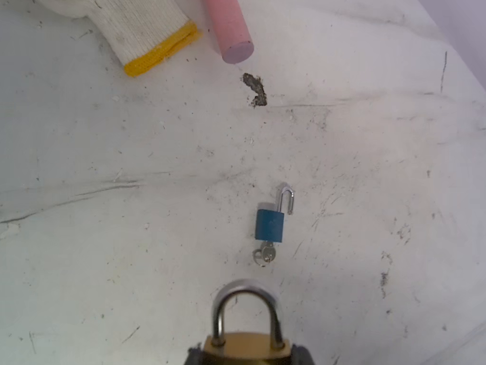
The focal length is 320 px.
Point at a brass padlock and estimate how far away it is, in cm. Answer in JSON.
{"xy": [247, 359], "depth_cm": 8.4}
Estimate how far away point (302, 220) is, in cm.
31.0
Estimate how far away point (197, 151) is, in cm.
25.2
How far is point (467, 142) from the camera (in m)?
0.54
